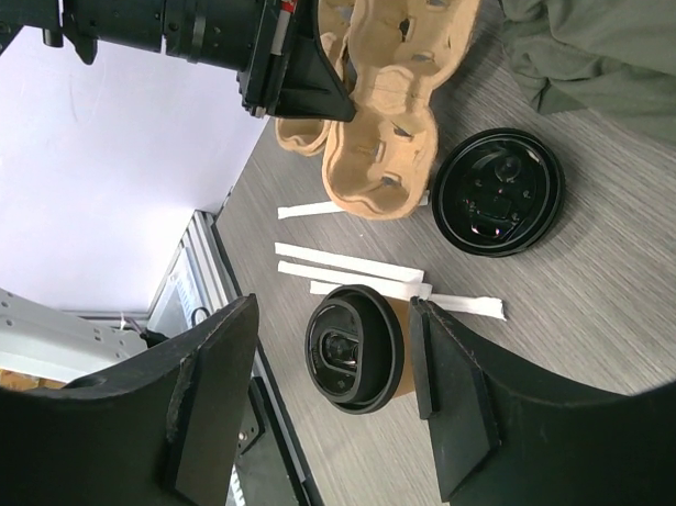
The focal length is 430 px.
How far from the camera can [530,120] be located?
1.034ft

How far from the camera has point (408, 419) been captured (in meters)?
0.369

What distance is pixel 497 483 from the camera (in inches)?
2.77

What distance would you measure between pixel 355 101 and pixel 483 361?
31.2cm

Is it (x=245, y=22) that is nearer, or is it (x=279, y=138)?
(x=245, y=22)

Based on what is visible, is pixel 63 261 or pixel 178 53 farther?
pixel 63 261

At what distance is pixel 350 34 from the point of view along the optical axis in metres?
0.359

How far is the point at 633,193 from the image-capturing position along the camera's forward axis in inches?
10.24

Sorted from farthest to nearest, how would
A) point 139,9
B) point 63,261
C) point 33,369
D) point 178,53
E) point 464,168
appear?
1. point 63,261
2. point 33,369
3. point 464,168
4. point 178,53
5. point 139,9

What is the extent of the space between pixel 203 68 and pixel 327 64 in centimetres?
34.5

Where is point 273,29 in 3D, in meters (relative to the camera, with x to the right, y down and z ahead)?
(-0.042, -0.144, 0.276)

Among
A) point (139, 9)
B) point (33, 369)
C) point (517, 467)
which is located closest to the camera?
point (517, 467)

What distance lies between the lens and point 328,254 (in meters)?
0.472

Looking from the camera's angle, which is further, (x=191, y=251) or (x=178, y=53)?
(x=191, y=251)

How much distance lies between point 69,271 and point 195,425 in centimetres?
79.3

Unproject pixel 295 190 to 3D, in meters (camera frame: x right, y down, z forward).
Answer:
(-0.053, -0.078, 0.538)

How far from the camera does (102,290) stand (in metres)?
0.808

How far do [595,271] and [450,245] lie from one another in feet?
0.369

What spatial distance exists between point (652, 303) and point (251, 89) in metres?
0.288

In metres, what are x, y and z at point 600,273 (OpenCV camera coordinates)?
(0.166, 0.013, 0.269)

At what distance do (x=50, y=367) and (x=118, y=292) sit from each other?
448mm

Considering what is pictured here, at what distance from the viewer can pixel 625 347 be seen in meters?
0.254

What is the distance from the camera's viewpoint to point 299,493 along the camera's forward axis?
1.550 feet
